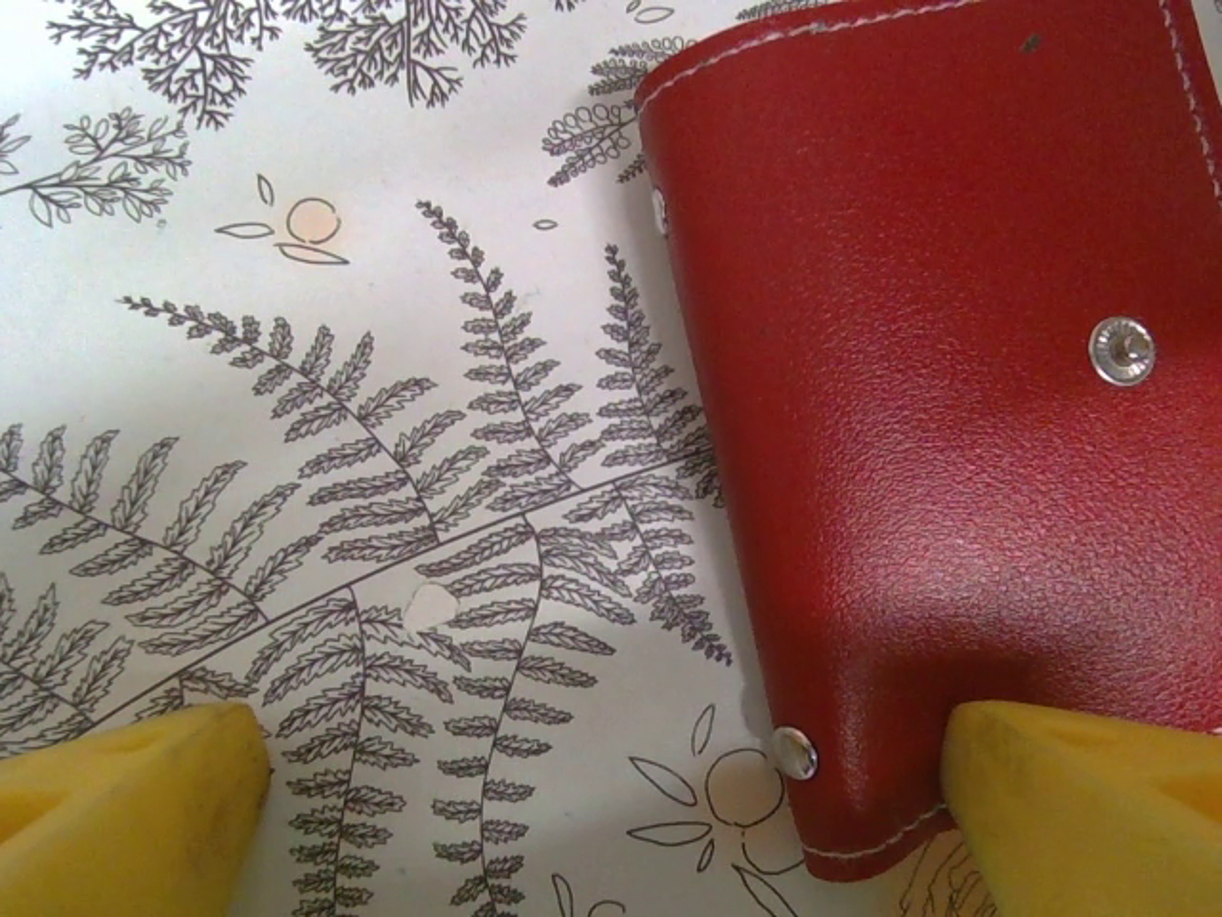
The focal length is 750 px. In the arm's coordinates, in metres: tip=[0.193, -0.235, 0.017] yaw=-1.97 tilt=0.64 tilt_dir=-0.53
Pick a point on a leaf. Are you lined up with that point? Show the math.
Leaf: pixel (659, 774)
Where the gripper would land if lowered straight down: (627, 724)
Offset right in the picture: about 0.004 m
Offset up in the picture: about -0.007 m
Picture right, in the arm's axes = (cos(yaw), sin(yaw)) = (cos(-1.97), sin(-1.97)) = (-0.389, -0.921)
Picture up, in the arm's axes = (-sin(yaw), cos(yaw)) = (0.921, -0.389)
Move = offset right * picture right + offset up * picture up = 0.004 * (-0.389, -0.921) + (-0.007) * (0.921, -0.389) = (-0.008, -0.001) m
New position = tip + move = (0.193, -0.235) + (-0.008, -0.001) = (0.185, -0.236) m
Length of the move = sqrt((-0.008)^2 + (-0.001)^2) = 0.008 m
Lined up (within 0.02 m)? 0.008 < 0.02, so yes
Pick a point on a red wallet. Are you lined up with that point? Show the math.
Red wallet: pixel (940, 211)
Where the gripper would land if lowered straight down: (627, 724)
Offset right in the picture: about 0.038 m
Offset up in the picture: about 0.063 m
Picture right, in the arm's axes = (cos(yaw), sin(yaw)) = (cos(-1.97), sin(-1.97)) = (-0.389, -0.921)
Picture up, in the arm's axes = (-sin(yaw), cos(yaw)) = (0.921, -0.389)
Move = offset right * picture right + offset up * picture up = 0.038 * (-0.389, -0.921) + 0.063 * (0.921, -0.389) = (0.043, -0.060) m
New position = tip + move = (0.193, -0.235) + (0.043, -0.060) = (0.236, -0.295) m
Length of the move = sqrt(0.043^2 + (-0.060)^2) = 0.074 m
Lined up (within 0.02 m)? 0.074 >= 0.02, so no
